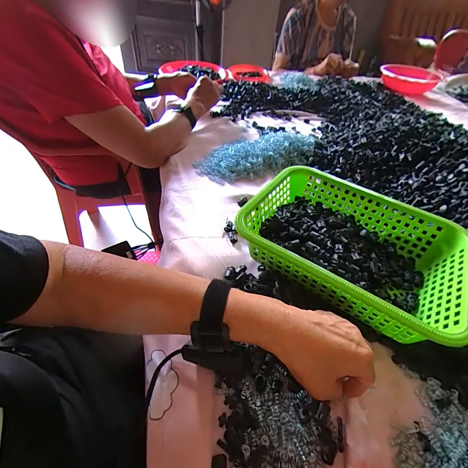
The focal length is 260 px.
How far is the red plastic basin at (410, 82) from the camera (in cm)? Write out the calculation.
Edge pixels: (380, 72), (441, 79)
True span ≈ 26.4 cm
Span in pixels = √((441 - 380)² + (79 - 72)²) = 61 px
Depth = focal length × true span / span in pixels = 260 × 26.4 / 61 = 112.5 cm
